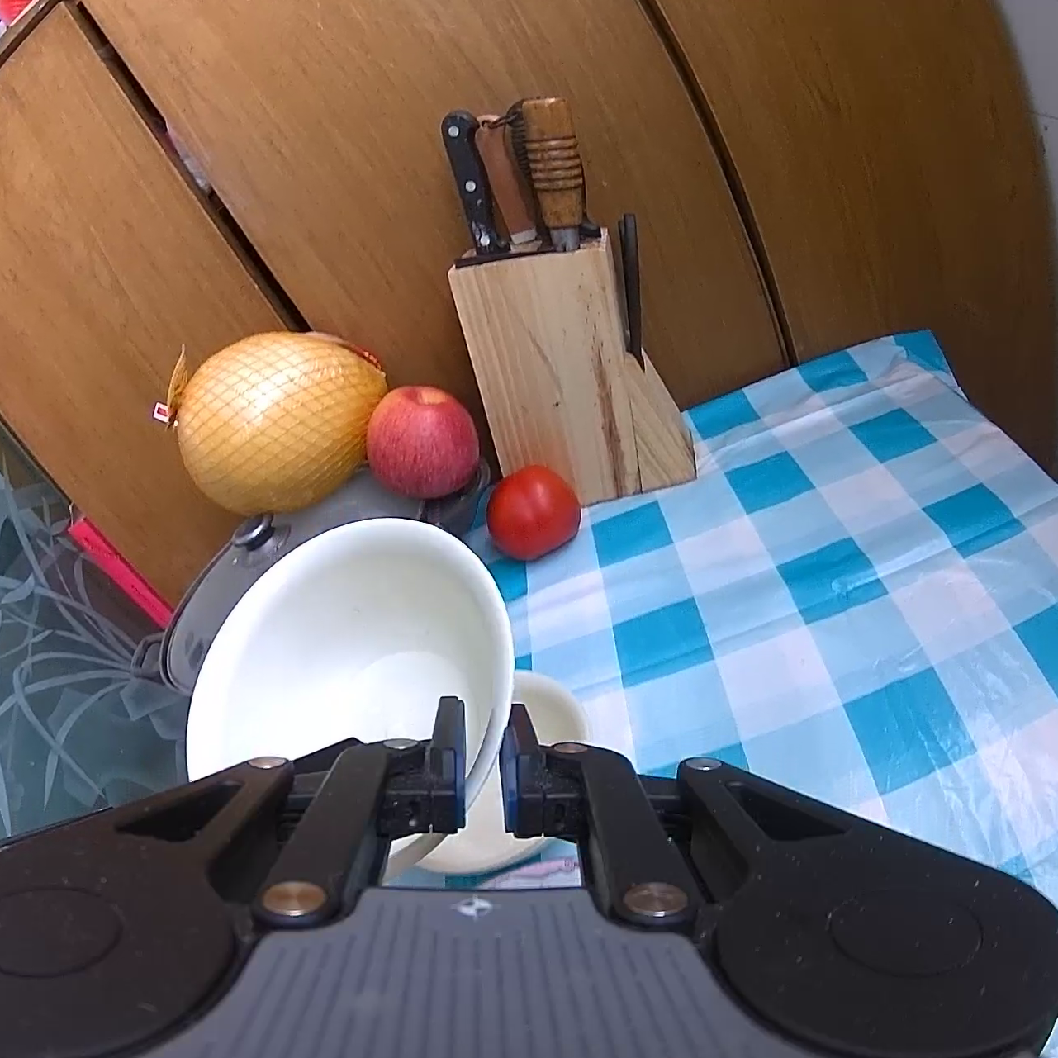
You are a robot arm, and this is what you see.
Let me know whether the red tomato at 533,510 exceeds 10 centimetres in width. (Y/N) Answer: N
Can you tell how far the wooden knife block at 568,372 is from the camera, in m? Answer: 0.418 metres
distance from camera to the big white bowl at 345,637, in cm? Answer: 18.8 centimetres
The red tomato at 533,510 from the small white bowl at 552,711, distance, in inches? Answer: 6.6 inches
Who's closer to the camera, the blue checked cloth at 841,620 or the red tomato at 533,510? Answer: The blue checked cloth
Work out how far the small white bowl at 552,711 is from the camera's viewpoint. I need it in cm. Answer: 32.7 centimetres
